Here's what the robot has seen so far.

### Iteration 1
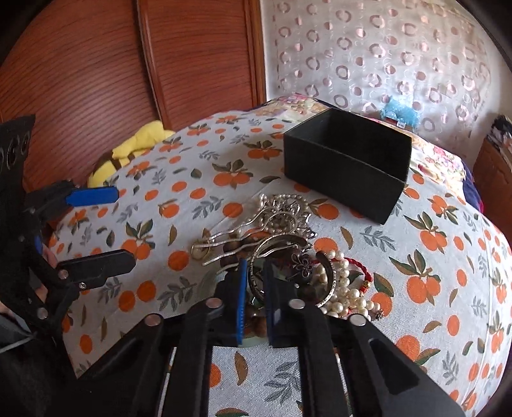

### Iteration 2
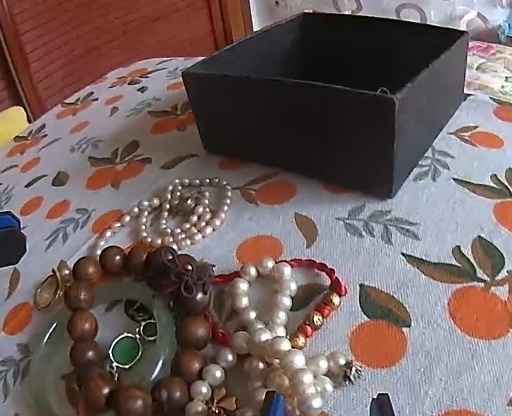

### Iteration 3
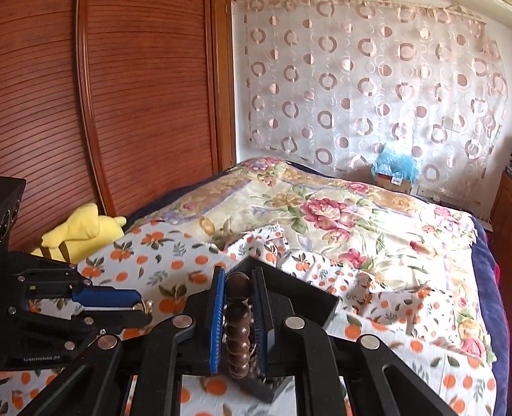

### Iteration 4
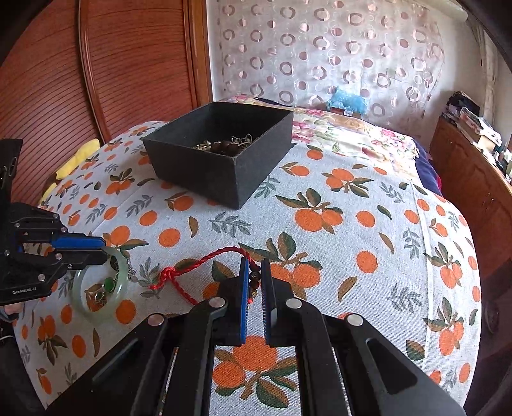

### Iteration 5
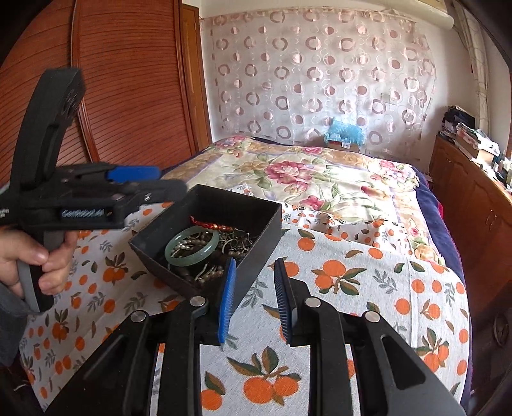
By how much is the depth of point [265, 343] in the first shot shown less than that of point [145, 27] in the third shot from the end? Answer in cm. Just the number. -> 61.7
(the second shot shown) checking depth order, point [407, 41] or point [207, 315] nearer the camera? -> point [207, 315]
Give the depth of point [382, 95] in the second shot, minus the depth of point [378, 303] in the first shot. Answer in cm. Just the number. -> 5.0
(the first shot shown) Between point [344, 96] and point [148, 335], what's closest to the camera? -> point [148, 335]
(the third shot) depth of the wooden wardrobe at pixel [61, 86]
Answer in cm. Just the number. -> 57.0
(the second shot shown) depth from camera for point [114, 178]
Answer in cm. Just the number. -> 27.4
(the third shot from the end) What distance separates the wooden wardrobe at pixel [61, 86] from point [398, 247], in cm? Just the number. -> 138.5
